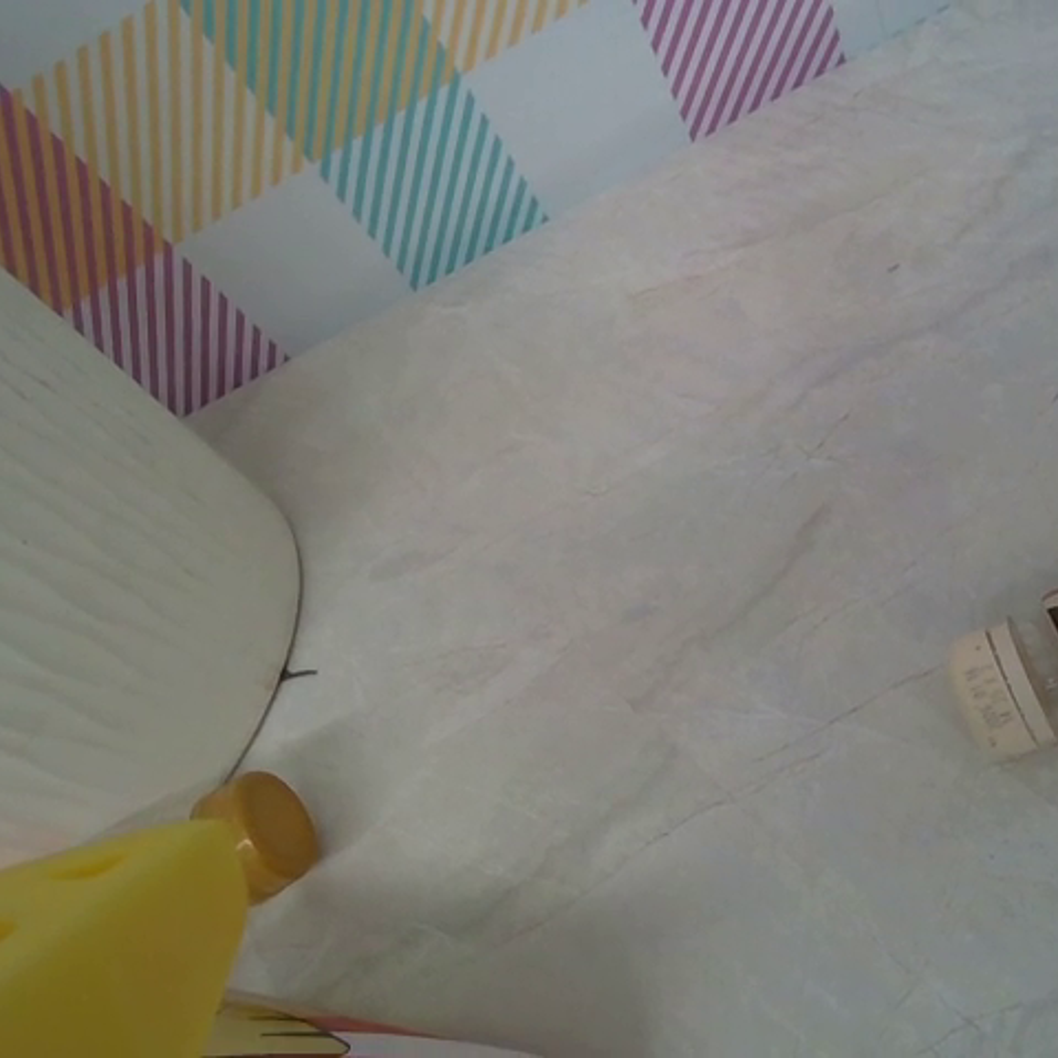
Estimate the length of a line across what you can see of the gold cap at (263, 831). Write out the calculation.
Real size ~ 3.8 cm
Edge pixels: (229, 782), (296, 878)
Apparent size = sqrt((296 - 229)**2 + (878 - 782)**2) = 117 px
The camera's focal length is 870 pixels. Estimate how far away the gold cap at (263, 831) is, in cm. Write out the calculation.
Depth = focal length * real size / apparent size = 870 * 3.8 / 117 = 28.3 cm
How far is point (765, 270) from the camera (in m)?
0.371
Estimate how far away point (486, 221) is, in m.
0.468
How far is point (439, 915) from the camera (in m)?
0.274
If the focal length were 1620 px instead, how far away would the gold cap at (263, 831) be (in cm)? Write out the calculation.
Depth = focal length * real size / apparent size = 1620 * 3.8 / 117 = 52.6 cm
